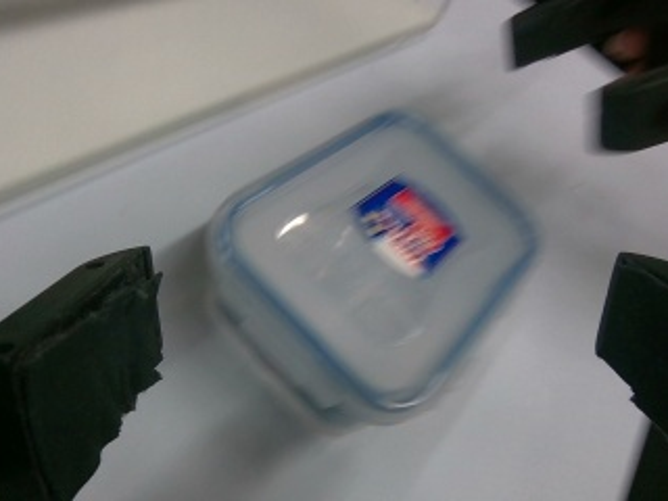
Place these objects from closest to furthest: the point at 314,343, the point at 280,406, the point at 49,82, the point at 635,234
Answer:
the point at 314,343 < the point at 280,406 < the point at 49,82 < the point at 635,234

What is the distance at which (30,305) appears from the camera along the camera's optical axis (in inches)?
2.66

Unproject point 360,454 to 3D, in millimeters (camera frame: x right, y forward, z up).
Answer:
(10, 171, -77)

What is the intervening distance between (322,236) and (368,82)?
0.18 m

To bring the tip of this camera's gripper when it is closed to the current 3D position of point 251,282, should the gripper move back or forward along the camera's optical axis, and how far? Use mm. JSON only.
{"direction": "forward", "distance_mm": 24}

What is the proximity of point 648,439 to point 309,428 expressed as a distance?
0.565 ft

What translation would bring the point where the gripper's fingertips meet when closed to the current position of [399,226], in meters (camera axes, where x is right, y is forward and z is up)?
(0.014, 0.053, 0.016)

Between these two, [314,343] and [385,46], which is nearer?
[314,343]

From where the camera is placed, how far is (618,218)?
312 millimetres

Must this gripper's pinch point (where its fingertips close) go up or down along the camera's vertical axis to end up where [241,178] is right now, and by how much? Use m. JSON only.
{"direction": "up", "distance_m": 0.043}

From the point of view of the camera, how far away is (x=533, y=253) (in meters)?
0.19

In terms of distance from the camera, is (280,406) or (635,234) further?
(635,234)

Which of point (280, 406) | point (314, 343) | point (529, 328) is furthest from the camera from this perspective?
point (529, 328)

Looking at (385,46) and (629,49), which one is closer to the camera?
(629,49)

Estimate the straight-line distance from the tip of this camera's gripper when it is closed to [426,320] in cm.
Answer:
4.5

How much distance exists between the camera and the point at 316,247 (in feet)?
0.49

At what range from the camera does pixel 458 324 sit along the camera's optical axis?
0.506 feet

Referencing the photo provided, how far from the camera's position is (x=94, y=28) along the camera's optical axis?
0.723 ft

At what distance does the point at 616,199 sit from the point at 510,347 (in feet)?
0.58

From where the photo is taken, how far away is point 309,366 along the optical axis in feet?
0.45

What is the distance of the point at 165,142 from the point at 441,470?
0.19 meters

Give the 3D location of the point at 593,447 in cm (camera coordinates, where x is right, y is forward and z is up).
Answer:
(12.0, 20.7, -9.1)

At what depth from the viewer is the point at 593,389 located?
0.23 metres

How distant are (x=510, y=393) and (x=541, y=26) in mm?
168

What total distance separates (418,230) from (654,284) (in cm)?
9.7

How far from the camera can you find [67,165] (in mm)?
180

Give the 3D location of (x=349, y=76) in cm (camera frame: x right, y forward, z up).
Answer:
(1.0, 29.4, 11.3)
